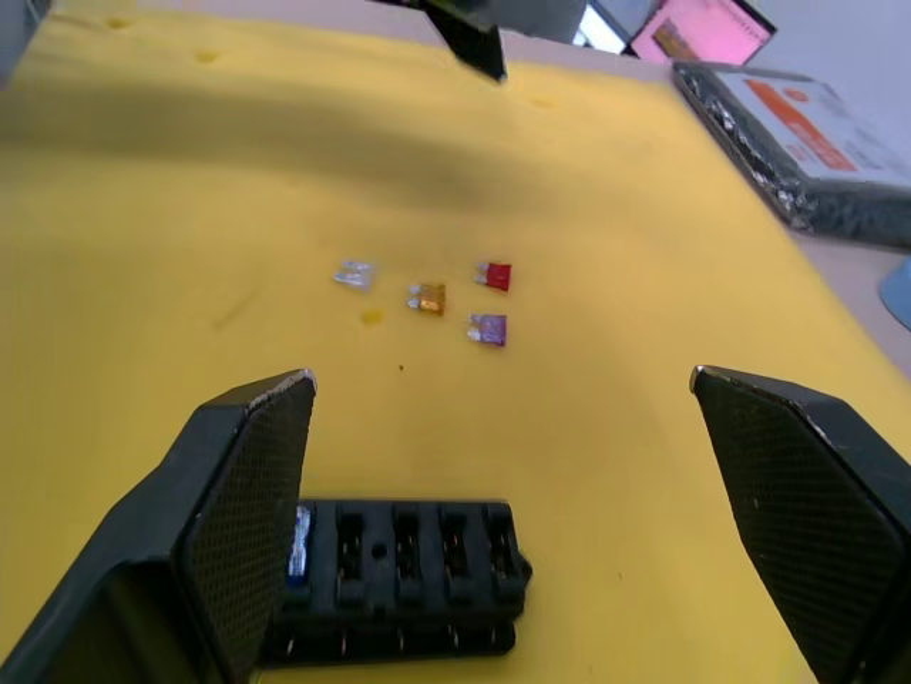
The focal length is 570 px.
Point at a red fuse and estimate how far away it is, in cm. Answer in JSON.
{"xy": [494, 277], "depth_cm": 29.5}
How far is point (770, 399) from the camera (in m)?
0.08
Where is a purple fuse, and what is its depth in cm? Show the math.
Position in the image: (486, 328)
Opposite edges: (469, 331), (506, 331)
Apparent span = 506 − 469 = 37 px
True span ≈ 1.8 cm
Depth = focal length × true span ÷ apparent span = 570 × 1.8 ÷ 37 = 27.7 cm
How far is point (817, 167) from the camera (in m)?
0.49
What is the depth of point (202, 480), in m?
0.06
